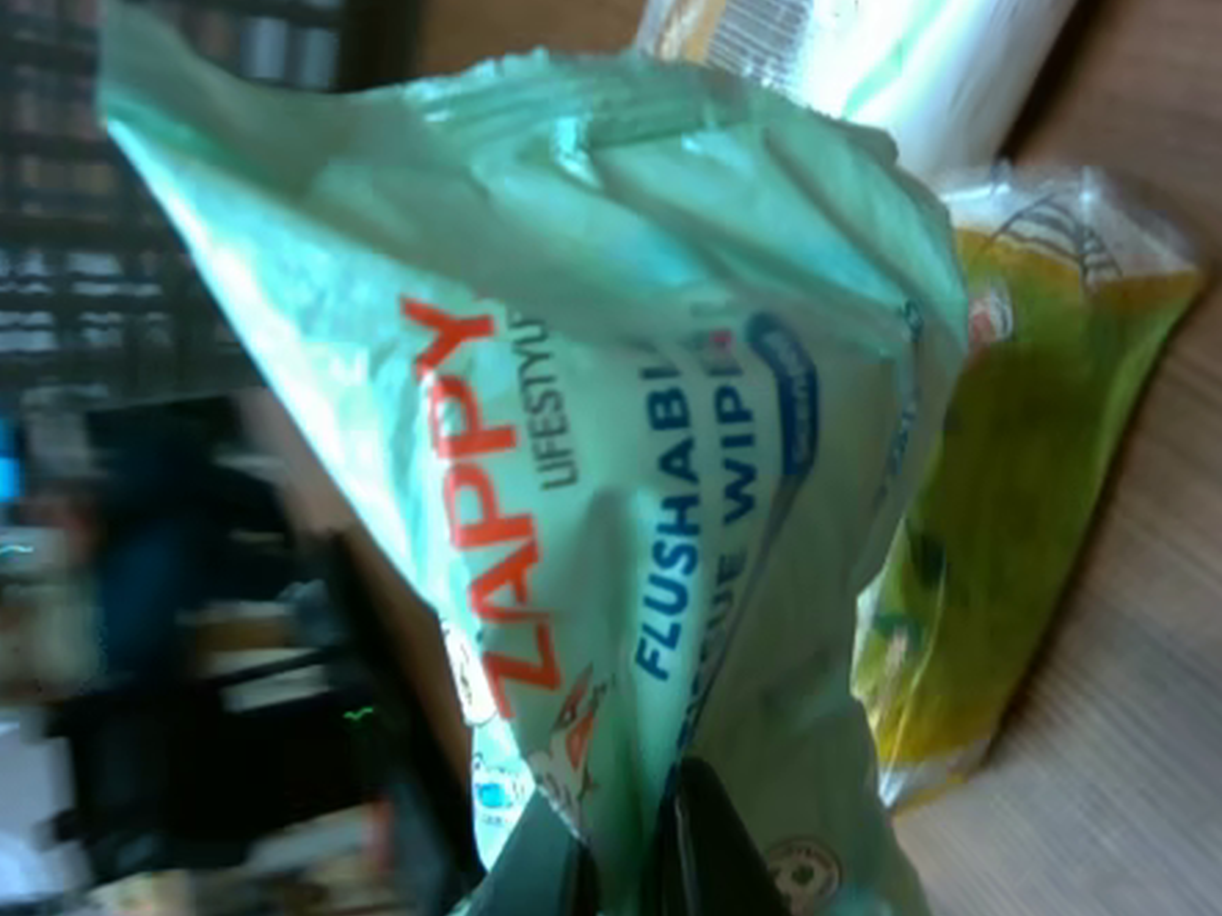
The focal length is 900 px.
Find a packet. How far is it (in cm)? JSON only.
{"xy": [1082, 269], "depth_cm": 15.8}
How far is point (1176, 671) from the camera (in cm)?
17.5
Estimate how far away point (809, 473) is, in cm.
8.6
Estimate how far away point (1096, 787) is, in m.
0.190
